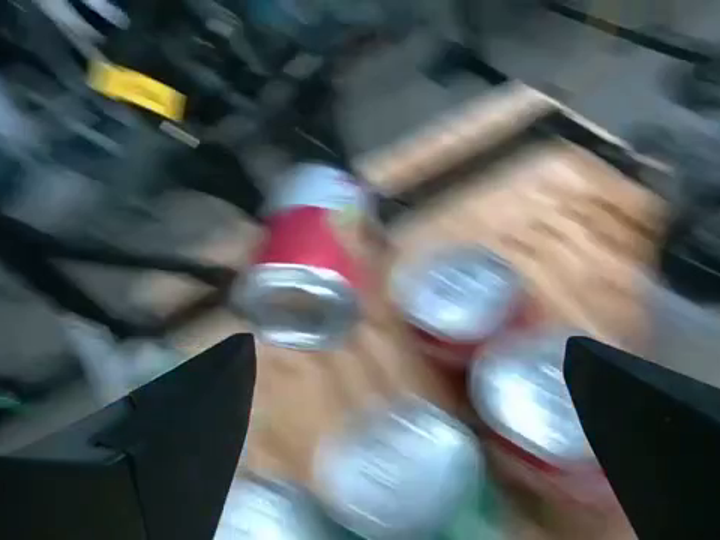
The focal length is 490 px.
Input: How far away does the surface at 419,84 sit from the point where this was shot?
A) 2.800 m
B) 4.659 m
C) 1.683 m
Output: A
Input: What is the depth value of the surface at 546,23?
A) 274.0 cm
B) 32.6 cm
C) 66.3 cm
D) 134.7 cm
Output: A
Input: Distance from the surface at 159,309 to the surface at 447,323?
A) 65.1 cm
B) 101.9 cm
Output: A
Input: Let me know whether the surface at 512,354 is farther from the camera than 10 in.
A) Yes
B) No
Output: B
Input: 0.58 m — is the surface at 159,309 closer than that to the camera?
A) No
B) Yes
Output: A
